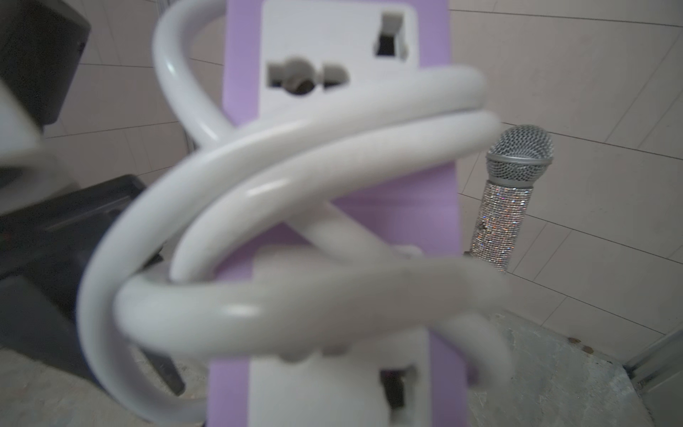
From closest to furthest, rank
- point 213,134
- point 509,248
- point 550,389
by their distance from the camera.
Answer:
point 213,134, point 509,248, point 550,389

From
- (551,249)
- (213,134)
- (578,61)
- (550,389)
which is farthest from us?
(551,249)

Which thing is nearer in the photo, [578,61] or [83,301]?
[83,301]

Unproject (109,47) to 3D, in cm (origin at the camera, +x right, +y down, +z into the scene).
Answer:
(-53.0, -39.6, 56.9)

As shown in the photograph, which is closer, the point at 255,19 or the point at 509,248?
the point at 255,19

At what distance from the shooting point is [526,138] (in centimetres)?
21.6

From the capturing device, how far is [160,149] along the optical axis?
0.747 m

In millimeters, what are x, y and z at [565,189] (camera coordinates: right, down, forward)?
(406, -58, 414)

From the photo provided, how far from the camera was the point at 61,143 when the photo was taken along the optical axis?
0.553 metres

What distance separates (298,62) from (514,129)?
9.81 inches

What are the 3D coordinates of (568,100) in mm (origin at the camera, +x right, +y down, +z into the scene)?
(365, -179, 368)

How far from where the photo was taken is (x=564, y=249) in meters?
0.451

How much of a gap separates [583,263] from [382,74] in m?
0.611

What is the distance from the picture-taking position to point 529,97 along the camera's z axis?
15.23 inches

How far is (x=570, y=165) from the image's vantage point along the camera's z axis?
0.399 metres

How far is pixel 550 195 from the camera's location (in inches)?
16.81

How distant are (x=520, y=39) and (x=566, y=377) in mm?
525

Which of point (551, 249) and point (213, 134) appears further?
point (551, 249)

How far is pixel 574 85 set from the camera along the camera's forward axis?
14.09 inches

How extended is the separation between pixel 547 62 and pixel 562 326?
475 mm

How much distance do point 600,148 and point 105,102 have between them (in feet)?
3.374

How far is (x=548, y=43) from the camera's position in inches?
13.81

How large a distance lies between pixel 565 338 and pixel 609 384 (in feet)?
0.277
